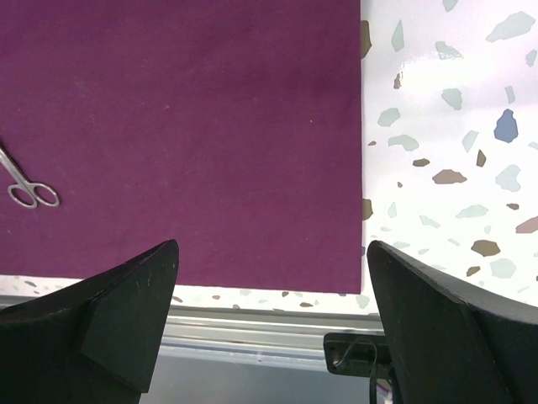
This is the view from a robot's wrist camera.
How far is the fingertip position from the scissors near (30, 188) in inches? A rough figure will do. Write numbers in words.
Eleven inches
